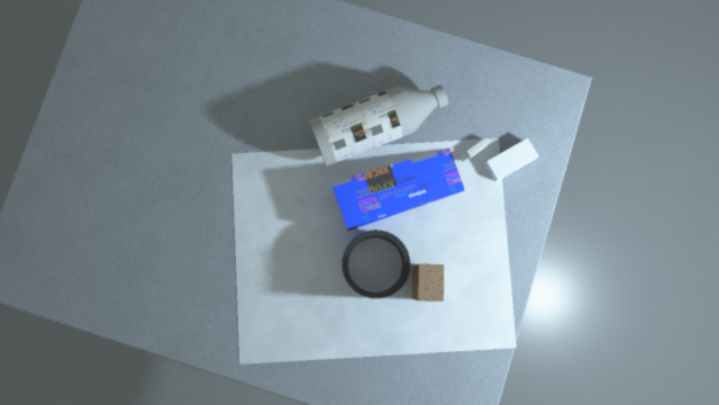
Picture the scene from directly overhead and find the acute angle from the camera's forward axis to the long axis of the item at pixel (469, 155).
Roughly 54°.
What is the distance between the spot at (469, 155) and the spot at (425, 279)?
Roughly 20.8 centimetres.
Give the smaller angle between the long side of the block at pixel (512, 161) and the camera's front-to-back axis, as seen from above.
Roughly 60°.
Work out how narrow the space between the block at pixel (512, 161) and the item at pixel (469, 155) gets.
Roughly 1.8 centimetres.
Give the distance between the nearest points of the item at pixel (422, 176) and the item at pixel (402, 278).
Roughly 1.2 centimetres.
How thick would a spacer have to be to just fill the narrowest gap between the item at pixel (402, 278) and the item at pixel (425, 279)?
Roughly 0.6 centimetres.
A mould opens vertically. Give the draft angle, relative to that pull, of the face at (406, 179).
Roughly 75°.
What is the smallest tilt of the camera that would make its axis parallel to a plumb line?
Roughly 7°.
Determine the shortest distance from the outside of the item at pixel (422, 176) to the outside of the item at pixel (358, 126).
Roughly 2.6 centimetres.
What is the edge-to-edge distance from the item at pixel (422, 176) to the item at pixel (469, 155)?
Roughly 0.8 centimetres.
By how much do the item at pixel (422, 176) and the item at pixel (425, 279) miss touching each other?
Roughly 7.6 centimetres.
